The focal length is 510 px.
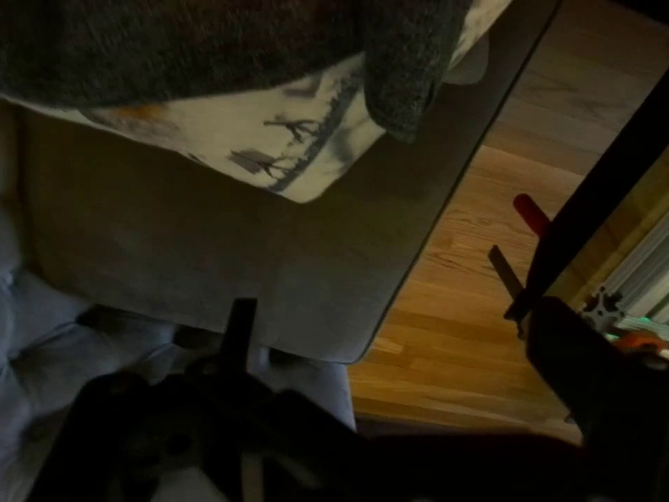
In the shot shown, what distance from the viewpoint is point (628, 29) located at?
101.9 centimetres

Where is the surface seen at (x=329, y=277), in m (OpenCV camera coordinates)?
(-0.008, 0.040, 0.755)

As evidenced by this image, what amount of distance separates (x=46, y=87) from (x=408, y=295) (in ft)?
3.867

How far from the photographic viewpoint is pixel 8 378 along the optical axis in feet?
2.172

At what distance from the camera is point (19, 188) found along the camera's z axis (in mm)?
662

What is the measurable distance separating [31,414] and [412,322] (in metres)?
1.029

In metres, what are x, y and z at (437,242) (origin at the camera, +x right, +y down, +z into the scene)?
(0.257, -0.020, 1.309)

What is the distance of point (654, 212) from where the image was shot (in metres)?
0.389

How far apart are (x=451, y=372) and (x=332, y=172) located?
128.9 centimetres

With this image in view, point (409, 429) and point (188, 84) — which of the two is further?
point (409, 429)

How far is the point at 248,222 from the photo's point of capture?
2.241 ft

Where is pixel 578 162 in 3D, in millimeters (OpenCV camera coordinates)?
(547, -199, 1196)

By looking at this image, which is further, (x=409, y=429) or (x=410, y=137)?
(x=409, y=429)

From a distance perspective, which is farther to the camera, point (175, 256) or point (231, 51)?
point (175, 256)

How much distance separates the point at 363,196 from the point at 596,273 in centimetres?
31.7

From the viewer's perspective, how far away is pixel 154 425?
0.108 metres

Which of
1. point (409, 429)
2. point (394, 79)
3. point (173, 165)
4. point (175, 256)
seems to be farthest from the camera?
point (409, 429)

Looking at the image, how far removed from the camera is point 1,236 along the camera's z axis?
670 millimetres

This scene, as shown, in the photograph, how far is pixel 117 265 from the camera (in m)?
0.723

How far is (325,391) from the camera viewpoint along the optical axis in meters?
0.850

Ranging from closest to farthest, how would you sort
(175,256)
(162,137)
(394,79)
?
(394,79) → (162,137) → (175,256)

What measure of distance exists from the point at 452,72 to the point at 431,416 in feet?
4.773

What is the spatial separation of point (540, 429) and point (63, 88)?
6.409 ft
